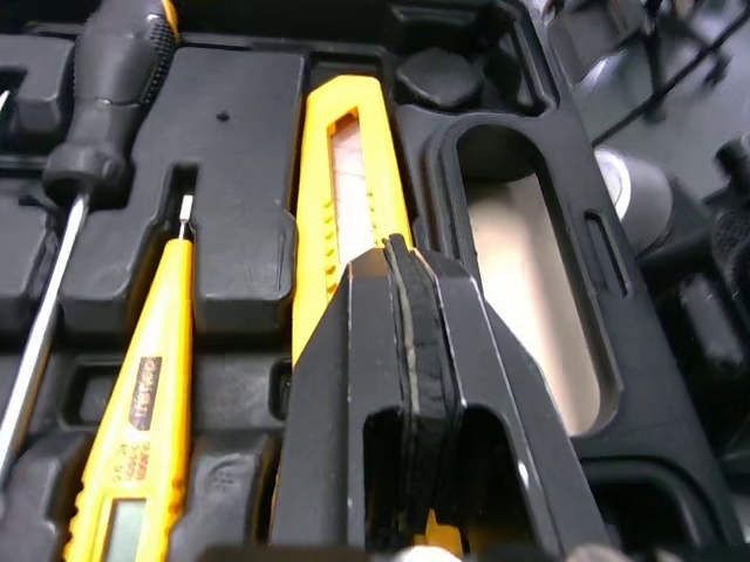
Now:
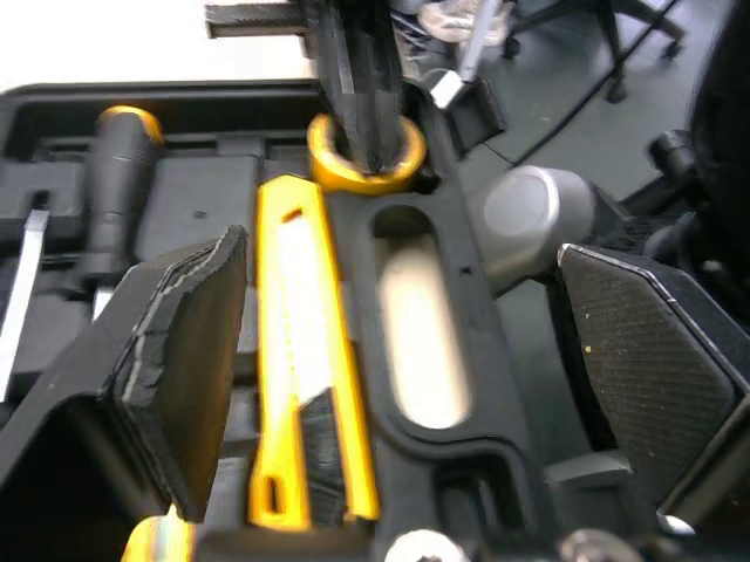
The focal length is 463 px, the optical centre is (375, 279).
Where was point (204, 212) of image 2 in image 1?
[230, 114]
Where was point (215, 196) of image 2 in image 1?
[247, 94]
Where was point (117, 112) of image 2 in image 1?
out of view
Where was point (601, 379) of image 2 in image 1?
on the gripper
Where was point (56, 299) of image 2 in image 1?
[11, 202]
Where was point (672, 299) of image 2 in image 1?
on the gripper
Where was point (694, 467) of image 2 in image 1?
on the gripper
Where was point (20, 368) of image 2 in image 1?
out of view
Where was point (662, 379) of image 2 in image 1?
on the gripper
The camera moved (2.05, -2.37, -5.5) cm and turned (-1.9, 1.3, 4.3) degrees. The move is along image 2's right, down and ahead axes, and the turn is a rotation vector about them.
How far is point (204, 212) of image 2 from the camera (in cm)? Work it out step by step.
Match in image 1: (230, 114)
Lens distortion: small
Corrected for the turn = (230, 114) rotated by (1.9, -1.3, -4.3) degrees = (204, 107)
Parallax in y = 107 − 212 = -105 px
Pixels from centre = 107 − 279 = -172 px
Depth = (focal length × move down − pixels from centre × move ahead) ÷ parallax = (463 × (-2.37) − (-172) × (-5.5)) ÷ (-105) = (-1097.31 − 946) ÷ (-105) = -2043.31 ÷ (-105) = 19.5 cm
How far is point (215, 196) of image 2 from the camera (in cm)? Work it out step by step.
Match in image 1: (247, 94)
Lens distortion: small
Corrected for the turn = (247, 94) rotated by (1.9, -1.3, -4.3) degrees = (219, 85)
Parallax in y = 85 − 196 = -111 px
Pixels from centre = 85 − 279 = -194 px
Depth = (focal length × move down − pixels from centre × move ahead) ÷ parallax = (463 × (-2.37) − (-194) × (-5.5)) ÷ (-111) = (-1097.31 − 1067) ÷ (-111) = -2164.31 ÷ (-111) = 19.5 cm
